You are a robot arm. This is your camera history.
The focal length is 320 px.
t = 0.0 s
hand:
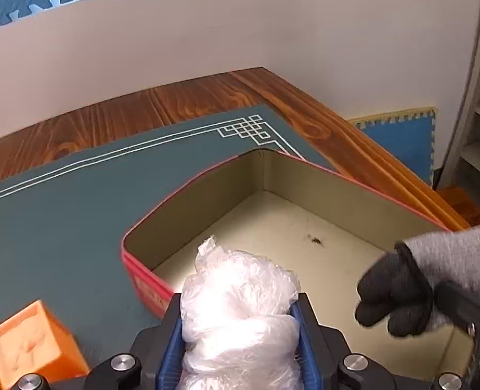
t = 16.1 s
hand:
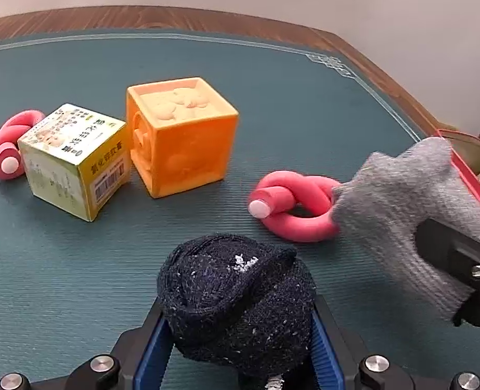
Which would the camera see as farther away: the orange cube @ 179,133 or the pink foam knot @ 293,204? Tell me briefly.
Farther: the pink foam knot
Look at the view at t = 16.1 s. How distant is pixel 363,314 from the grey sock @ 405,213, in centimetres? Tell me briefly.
About 7.4 cm.
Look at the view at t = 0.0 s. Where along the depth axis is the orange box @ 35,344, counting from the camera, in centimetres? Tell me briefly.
It's roughly 16.3 cm from the lens.
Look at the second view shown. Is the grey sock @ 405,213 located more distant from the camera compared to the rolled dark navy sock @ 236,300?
Yes
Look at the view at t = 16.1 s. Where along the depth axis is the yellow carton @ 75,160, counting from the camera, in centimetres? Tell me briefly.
Estimated at 14.2 cm.
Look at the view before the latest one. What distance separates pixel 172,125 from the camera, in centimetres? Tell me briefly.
It's about 48.3 cm away.
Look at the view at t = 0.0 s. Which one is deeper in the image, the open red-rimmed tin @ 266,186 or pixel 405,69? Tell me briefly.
The farther one is pixel 405,69.
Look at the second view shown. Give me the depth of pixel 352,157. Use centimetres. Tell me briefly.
Close to 28.7 cm.
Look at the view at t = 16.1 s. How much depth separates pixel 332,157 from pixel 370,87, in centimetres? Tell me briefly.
About 17.9 cm.
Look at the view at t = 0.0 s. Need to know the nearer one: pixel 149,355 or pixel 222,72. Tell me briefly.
It looks like pixel 149,355 is nearer.
